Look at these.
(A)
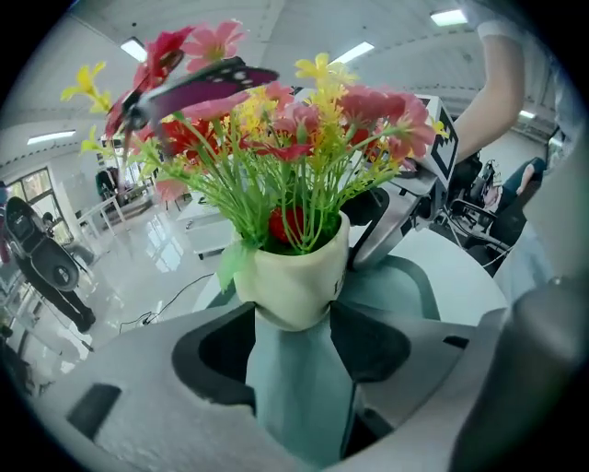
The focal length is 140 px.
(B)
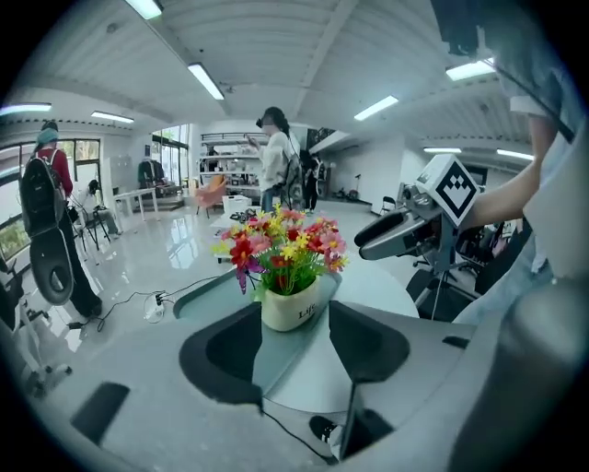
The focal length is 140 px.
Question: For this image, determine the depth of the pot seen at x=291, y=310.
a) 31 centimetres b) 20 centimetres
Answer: b

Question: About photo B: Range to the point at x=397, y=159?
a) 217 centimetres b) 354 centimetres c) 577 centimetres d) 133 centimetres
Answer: b

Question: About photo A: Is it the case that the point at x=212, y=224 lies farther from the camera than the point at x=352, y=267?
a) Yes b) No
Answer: a

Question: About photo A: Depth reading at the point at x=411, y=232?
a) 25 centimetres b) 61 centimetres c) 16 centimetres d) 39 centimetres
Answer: a

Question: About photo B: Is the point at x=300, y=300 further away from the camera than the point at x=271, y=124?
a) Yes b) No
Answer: b

